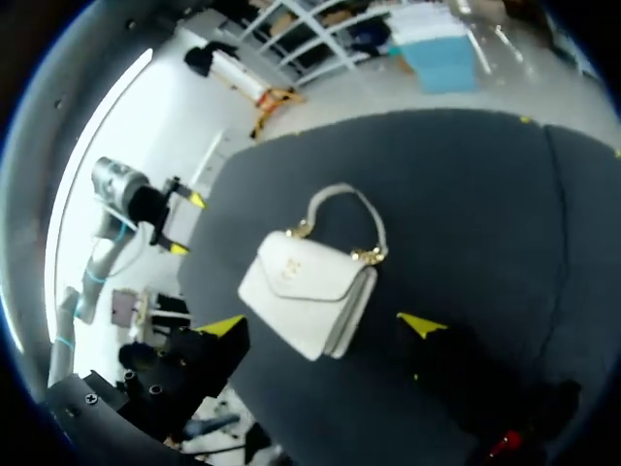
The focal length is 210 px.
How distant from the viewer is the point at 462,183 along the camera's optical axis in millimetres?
226

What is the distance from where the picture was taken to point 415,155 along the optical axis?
286 mm

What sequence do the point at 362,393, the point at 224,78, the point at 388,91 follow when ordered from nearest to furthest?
the point at 362,393, the point at 388,91, the point at 224,78

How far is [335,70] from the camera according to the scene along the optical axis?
235.9cm

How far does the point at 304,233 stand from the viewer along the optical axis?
36.6cm

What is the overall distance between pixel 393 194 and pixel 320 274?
0.527 feet

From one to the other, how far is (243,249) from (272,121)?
3.134 metres

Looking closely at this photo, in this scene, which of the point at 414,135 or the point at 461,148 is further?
the point at 414,135

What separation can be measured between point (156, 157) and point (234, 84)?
150.9 cm

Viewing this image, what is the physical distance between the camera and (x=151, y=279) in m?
2.056

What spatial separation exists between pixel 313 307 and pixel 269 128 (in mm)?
3253

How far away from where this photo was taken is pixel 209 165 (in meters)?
2.211

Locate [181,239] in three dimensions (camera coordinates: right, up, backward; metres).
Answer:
(-1.732, 0.025, -2.169)

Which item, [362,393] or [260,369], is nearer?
[362,393]

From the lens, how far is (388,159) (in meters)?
0.317

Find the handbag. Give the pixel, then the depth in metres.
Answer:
(310, 291), 0.243 metres

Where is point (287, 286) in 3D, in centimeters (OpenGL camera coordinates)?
(-4.3, -6.1, -26.8)

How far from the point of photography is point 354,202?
1.087ft
